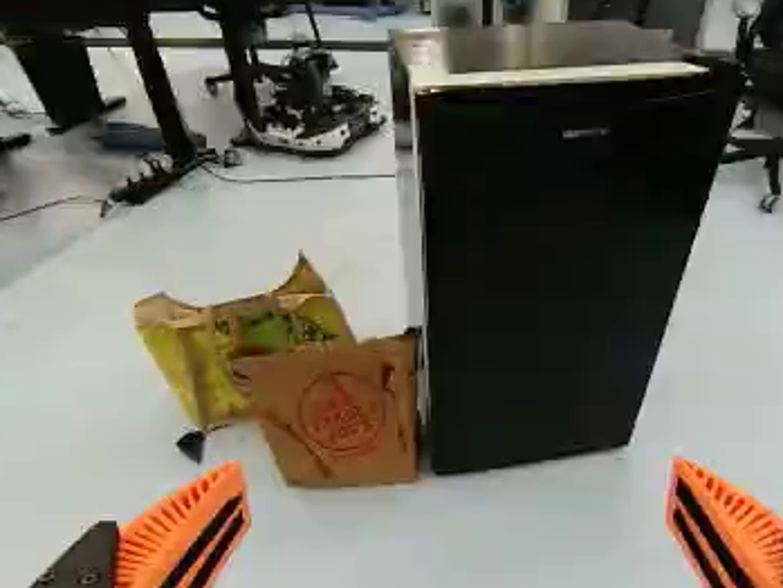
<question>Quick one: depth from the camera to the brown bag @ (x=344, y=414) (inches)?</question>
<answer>42.8 inches, roughly.</answer>
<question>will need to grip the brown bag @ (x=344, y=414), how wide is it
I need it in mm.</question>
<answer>Something like 321 millimetres.</answer>
